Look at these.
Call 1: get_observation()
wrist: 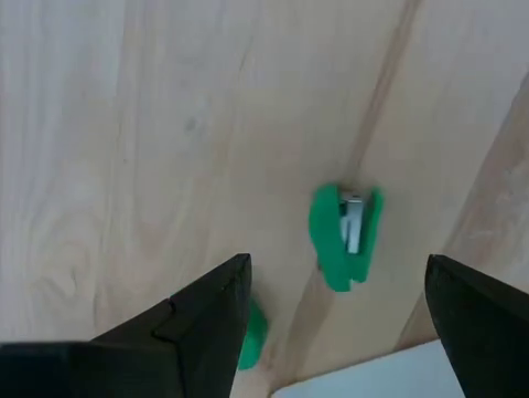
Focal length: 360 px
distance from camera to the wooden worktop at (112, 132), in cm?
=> 14.9 cm
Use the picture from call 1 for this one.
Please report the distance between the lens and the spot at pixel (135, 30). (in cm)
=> 13.4 cm
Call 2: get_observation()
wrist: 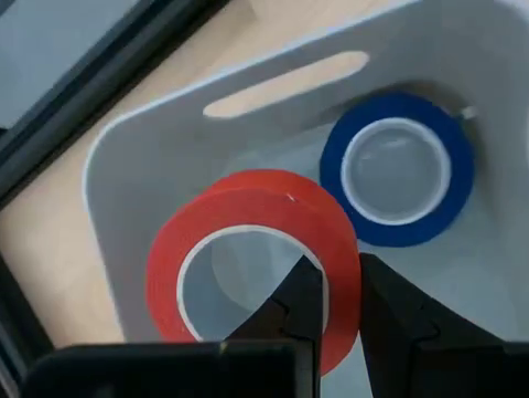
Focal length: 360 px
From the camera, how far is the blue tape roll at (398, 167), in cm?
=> 14.4 cm
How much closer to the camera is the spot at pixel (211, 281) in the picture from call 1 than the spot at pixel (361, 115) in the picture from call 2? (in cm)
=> 5.3 cm
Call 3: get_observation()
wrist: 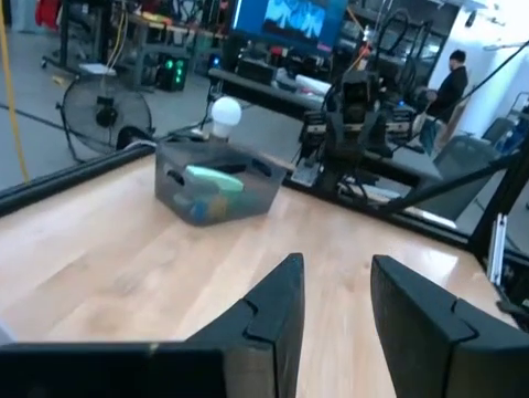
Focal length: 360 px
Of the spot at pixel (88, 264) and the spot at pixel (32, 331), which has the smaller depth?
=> the spot at pixel (32, 331)
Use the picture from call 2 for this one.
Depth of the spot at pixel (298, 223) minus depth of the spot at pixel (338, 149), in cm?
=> -5.9 cm
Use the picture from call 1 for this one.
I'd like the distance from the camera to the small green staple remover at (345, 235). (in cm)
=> 13.1 cm
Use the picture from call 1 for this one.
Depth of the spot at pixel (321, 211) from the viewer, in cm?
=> 13.2 cm
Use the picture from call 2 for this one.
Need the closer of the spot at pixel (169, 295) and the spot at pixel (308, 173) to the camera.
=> the spot at pixel (169, 295)
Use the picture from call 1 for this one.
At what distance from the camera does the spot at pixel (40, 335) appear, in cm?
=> 19.7 cm
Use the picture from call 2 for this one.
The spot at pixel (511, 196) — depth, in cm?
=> 14.5 cm
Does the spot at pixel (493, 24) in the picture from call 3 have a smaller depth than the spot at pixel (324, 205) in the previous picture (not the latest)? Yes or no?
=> no
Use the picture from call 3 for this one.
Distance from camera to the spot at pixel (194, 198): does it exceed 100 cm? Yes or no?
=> no
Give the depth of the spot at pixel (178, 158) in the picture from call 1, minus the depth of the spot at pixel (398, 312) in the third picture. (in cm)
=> 6.7 cm
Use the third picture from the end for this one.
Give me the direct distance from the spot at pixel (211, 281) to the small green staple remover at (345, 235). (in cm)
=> 6.2 cm
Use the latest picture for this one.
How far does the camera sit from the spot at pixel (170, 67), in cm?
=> 486.4 cm
